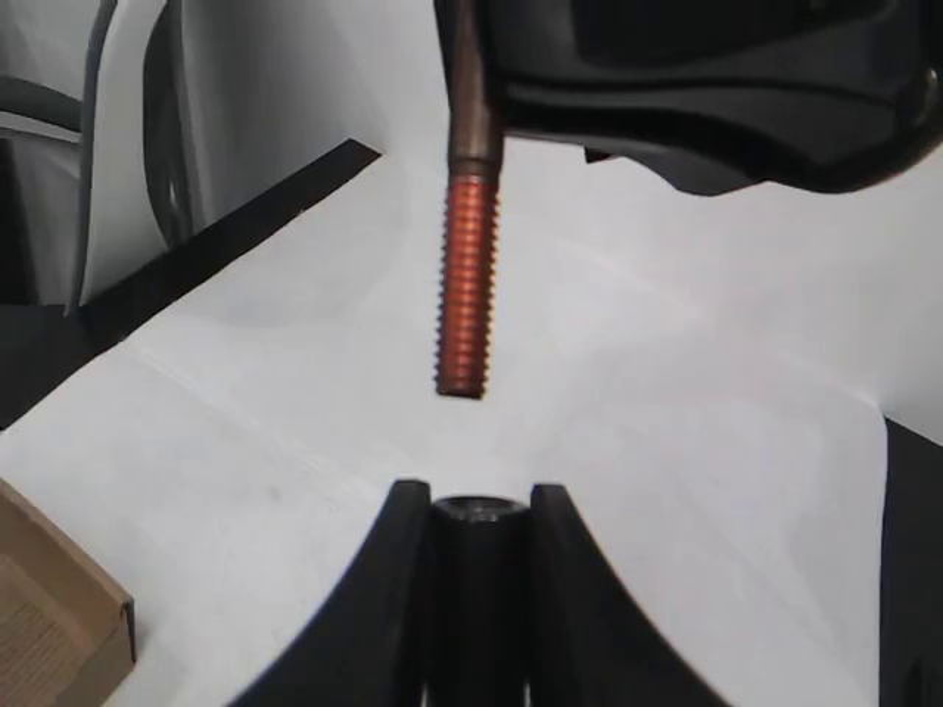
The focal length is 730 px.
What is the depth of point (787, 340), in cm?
58.1
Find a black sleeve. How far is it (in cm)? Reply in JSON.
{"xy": [481, 611], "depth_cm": 10.4}
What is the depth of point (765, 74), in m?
0.089
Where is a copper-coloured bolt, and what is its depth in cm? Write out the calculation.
Pixel: (467, 280)
Edge pixels: (463, 396), (480, 46)
Apparent size = √((480 − 463)² + (396 − 46)²) = 350 px
True size ≈ 4.3 cm
Depth = focal length × true size ÷ apparent size = 730 × 4.3 ÷ 350 = 9.0 cm
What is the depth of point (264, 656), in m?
0.338
